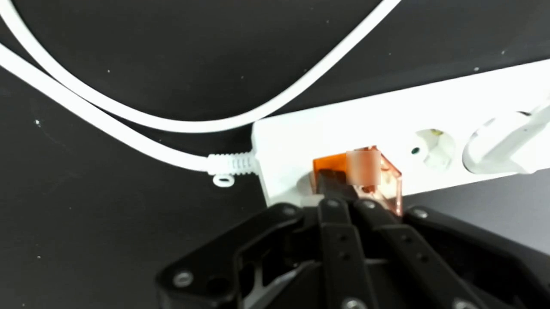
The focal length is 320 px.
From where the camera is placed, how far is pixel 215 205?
0.726 ft

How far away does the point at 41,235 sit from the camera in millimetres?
224

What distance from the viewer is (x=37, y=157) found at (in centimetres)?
19.0

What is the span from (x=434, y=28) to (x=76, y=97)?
19.6 centimetres

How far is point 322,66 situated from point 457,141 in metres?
0.08

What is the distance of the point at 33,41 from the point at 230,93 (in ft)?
0.32

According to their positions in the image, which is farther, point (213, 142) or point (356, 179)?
point (213, 142)

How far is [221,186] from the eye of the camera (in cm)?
19.9

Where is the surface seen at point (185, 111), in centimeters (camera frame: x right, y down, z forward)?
(-5.2, -2.6, 18.1)

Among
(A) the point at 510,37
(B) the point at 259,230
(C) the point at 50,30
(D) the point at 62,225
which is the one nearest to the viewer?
(B) the point at 259,230

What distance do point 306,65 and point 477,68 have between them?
10.1 cm

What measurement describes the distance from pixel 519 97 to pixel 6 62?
0.846ft

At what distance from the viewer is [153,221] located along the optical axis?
0.22 m

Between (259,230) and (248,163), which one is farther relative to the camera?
(248,163)

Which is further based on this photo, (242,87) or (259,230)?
(242,87)

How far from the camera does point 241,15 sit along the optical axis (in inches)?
6.17

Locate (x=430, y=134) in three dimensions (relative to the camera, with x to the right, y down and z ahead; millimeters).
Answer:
(84, -12, 172)

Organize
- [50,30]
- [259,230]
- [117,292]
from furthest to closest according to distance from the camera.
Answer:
[117,292] → [50,30] → [259,230]

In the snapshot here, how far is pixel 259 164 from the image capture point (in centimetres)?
16.6

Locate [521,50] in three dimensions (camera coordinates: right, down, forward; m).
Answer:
(0.140, -0.060, 0.180)

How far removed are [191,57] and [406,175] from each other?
0.437 feet

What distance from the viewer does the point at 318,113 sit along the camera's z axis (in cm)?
17.2

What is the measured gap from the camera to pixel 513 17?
6.66 inches
